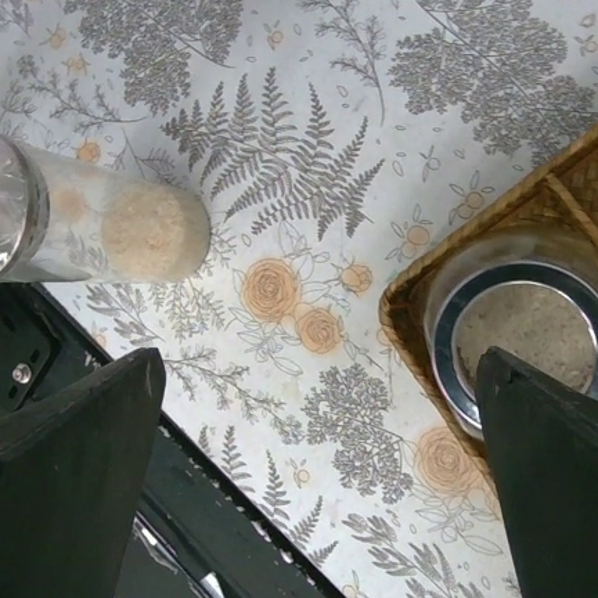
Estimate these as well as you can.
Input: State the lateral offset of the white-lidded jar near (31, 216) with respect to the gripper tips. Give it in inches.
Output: 4.8 to the left
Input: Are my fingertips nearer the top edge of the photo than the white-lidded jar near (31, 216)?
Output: no
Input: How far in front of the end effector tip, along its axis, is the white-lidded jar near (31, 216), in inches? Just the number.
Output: 4.0
